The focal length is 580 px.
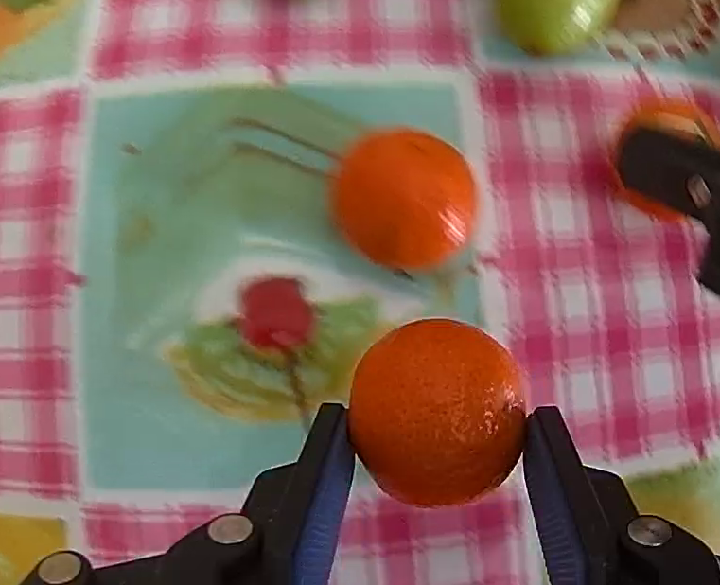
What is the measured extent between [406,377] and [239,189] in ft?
0.266

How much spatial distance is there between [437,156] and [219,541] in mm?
100

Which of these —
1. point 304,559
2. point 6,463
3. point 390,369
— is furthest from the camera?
point 6,463

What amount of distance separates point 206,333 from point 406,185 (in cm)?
6.7

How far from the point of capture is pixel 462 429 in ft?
0.341

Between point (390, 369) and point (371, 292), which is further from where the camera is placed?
point (371, 292)

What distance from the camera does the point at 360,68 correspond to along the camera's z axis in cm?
16.9

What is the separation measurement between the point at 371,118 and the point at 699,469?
0.149 meters

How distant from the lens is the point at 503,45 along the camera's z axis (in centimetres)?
17.3

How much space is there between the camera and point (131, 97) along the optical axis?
0.163 m

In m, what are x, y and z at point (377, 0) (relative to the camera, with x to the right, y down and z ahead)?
(0.004, -0.095, 0.173)

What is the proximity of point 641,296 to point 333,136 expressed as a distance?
0.344ft

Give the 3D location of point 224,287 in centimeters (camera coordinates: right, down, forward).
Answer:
(-3.7, -0.1, 15.6)

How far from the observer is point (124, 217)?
157 millimetres

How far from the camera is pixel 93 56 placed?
165 mm

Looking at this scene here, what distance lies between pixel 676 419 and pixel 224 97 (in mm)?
169

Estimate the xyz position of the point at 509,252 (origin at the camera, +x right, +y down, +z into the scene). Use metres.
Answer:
(0.043, -0.011, 0.162)

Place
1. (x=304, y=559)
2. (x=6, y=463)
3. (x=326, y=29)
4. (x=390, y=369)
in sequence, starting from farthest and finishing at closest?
(x=326, y=29) > (x=6, y=463) > (x=390, y=369) > (x=304, y=559)

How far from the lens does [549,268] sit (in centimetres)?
16.2

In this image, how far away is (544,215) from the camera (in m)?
0.165

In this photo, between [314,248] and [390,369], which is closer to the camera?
[390,369]

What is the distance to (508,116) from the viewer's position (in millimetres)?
170

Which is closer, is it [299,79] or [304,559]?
[304,559]
